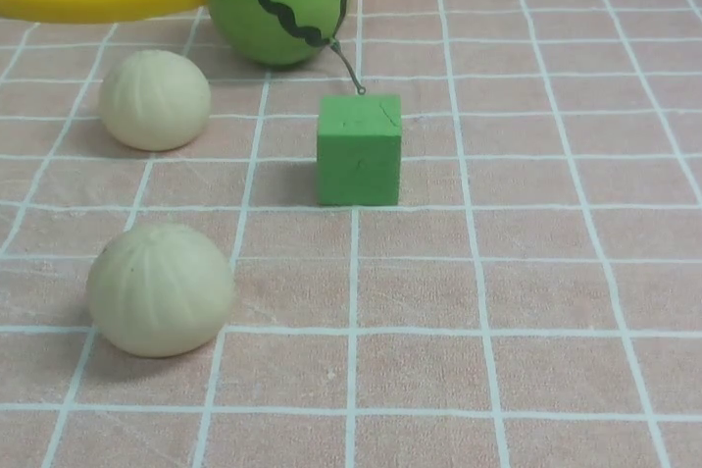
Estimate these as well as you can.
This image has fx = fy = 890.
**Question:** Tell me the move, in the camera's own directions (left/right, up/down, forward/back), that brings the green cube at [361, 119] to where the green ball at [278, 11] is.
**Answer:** left 1.5 in, up 2.8 in, forward 2.5 in

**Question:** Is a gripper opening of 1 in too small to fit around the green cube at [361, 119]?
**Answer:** yep

